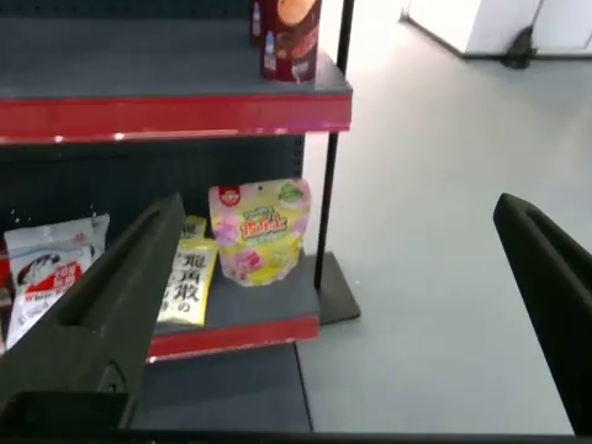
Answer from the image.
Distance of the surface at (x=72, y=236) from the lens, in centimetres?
76 cm
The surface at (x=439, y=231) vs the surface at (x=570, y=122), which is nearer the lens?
The surface at (x=439, y=231)
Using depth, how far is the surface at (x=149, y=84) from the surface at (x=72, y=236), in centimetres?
45 cm
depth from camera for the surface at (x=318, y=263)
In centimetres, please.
131 cm
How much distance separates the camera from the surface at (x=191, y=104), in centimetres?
42 cm
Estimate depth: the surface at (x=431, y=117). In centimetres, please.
242 cm
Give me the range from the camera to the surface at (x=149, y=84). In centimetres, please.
43 cm
